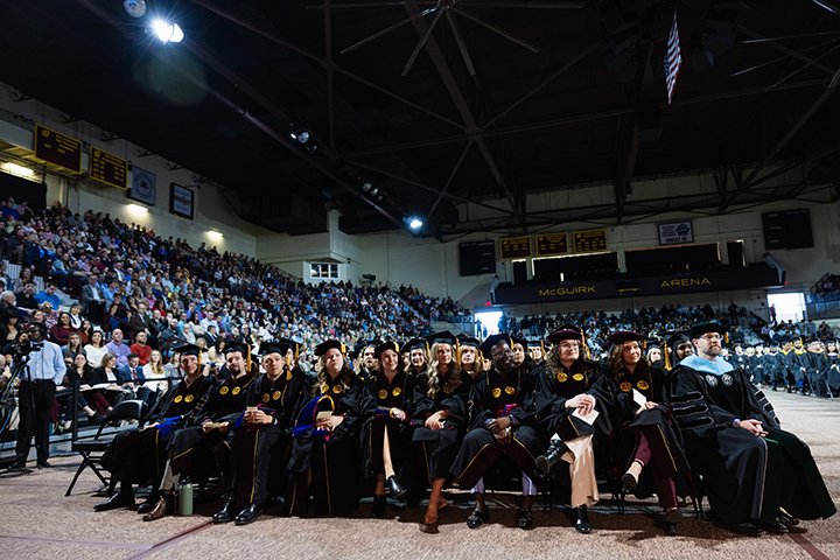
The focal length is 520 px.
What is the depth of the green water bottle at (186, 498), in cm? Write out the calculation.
Endpoints: (186, 481), (185, 516)
Actual size ≈ 27.8 cm
Size in pixels = √((186 - 185)² + (516 - 481)²) = 35 px
Distance = focal length · actual size / size in pixels = 520 · 27.8 / 35 = 413.0 cm
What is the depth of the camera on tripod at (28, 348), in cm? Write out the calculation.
Endpoints: (12, 353), (42, 343)
Actual size ≈ 35.7 cm
Size in pixels = √((42 - 12)² + (353 - 343)²) = 32 px
Distance = focal length · actual size / size in pixels = 520 · 35.7 / 32 = 580.1 cm
